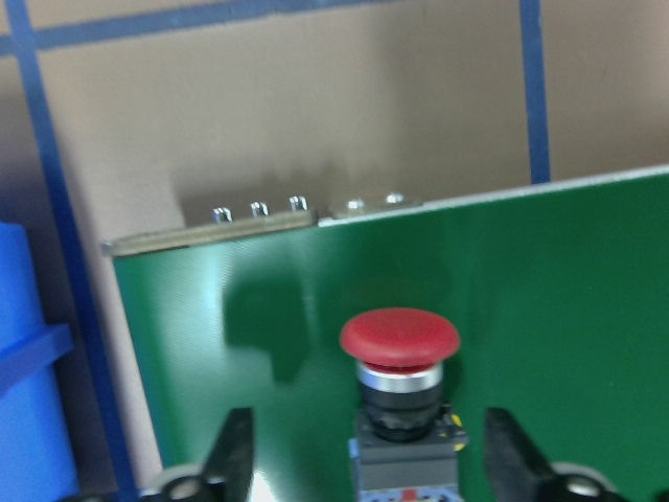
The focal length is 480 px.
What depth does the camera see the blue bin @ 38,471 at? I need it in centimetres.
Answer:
approximately 23.0 centimetres
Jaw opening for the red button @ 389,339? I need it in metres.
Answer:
approximately 0.023 metres
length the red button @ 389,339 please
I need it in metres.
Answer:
approximately 0.045 metres
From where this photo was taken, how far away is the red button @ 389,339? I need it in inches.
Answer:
approximately 7.0 inches
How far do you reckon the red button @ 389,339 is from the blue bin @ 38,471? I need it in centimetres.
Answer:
approximately 18.5 centimetres
